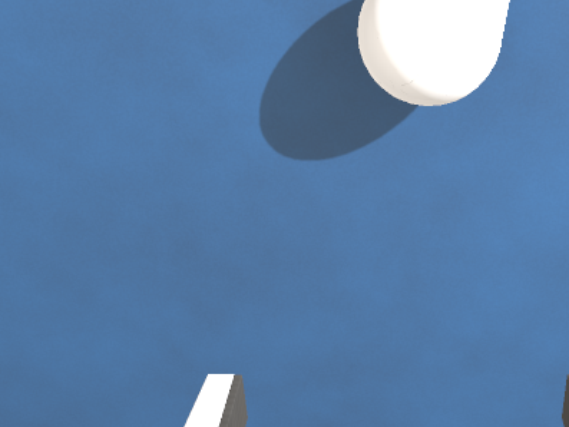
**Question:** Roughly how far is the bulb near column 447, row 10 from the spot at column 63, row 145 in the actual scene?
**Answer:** Straight line: 130mm.

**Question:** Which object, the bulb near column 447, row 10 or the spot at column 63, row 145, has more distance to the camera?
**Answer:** the spot at column 63, row 145

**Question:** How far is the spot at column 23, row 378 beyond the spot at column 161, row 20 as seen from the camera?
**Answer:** Around 70mm, I think.

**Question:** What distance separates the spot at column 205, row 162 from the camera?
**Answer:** 240mm from the camera.

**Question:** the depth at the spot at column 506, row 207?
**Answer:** Its depth is about 231mm.

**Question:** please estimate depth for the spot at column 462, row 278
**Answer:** Close to 245mm.

